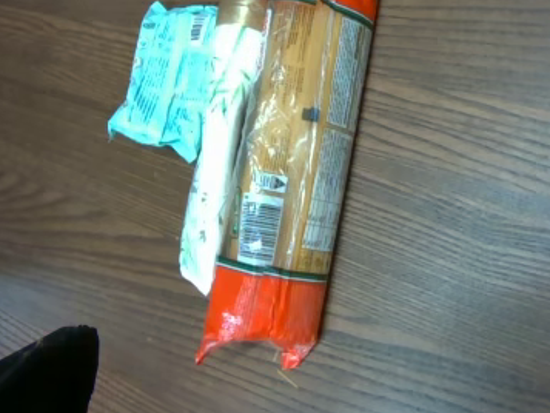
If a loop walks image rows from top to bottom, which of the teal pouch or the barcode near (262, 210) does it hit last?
The barcode.
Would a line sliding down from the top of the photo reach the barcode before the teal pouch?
No.
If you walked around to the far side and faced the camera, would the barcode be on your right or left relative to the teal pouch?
Left.
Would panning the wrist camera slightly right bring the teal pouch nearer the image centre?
No.
